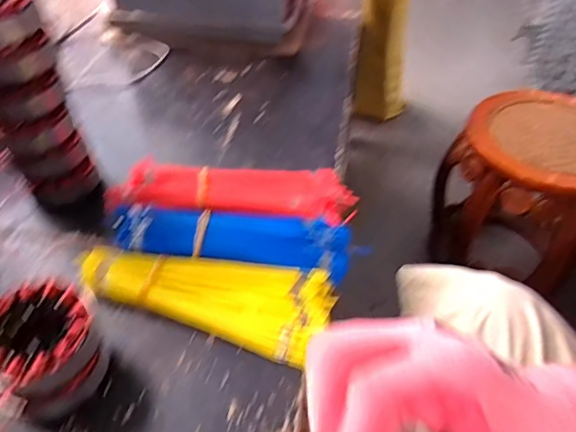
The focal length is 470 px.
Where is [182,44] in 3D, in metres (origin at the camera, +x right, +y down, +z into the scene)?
(-0.179, -0.291, 0.806)

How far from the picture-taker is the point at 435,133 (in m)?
1.50

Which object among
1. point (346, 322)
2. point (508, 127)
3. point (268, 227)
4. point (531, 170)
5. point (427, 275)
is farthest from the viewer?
point (508, 127)

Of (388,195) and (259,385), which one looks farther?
(388,195)

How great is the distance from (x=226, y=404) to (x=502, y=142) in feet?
2.44

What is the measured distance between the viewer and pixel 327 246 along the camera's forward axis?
0.48 m

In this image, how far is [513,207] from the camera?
0.89 metres

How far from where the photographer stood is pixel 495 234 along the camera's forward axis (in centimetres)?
122.4

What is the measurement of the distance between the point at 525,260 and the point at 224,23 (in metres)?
0.91

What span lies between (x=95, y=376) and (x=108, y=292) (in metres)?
0.08

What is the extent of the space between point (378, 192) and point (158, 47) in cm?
70.3

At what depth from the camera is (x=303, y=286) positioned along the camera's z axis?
1.511 ft

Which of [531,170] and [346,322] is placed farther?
[531,170]

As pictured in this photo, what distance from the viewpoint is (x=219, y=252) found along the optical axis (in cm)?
48.0

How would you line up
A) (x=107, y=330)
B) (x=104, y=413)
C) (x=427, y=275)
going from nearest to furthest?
(x=104, y=413), (x=107, y=330), (x=427, y=275)

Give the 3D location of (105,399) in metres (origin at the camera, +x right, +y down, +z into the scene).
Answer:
(-0.157, 0.157, 0.407)

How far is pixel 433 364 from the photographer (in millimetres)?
163

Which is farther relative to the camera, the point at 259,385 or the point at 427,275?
the point at 427,275

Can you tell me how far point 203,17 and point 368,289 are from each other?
0.68m

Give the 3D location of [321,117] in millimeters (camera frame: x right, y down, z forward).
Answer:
(49, -142, 684)

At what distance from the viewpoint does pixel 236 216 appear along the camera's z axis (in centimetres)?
51.2

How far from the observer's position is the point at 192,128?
2.141ft

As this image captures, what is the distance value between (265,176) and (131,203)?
0.15 metres
